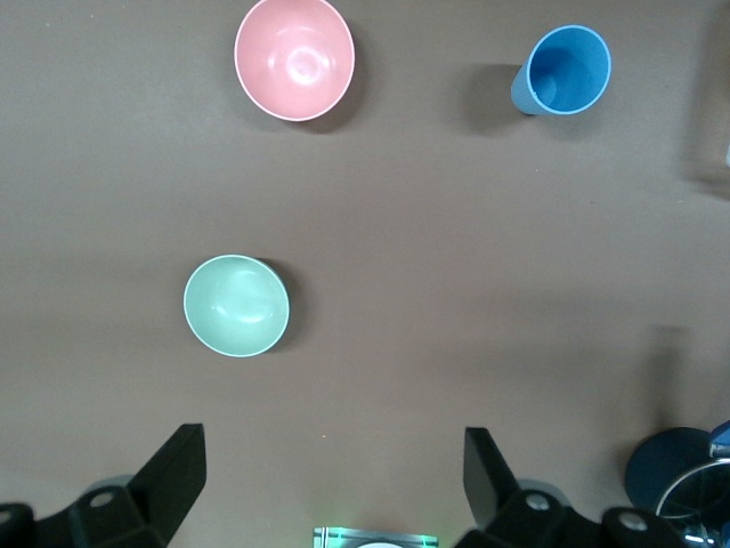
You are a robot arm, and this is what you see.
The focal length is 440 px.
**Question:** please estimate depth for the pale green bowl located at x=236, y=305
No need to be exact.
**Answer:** Approx. 61cm.

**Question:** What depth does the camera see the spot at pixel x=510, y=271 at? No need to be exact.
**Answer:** Approx. 59cm.

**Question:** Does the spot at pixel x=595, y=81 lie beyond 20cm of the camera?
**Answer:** Yep.

